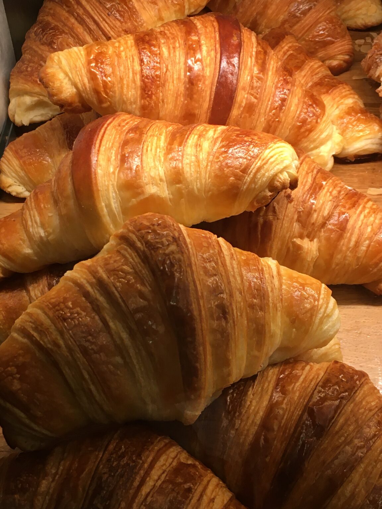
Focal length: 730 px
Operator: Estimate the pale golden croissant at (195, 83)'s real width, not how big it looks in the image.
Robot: 5.9 cm.
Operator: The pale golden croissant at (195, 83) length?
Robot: 14.5 cm.
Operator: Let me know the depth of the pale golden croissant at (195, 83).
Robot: 37.6 cm.
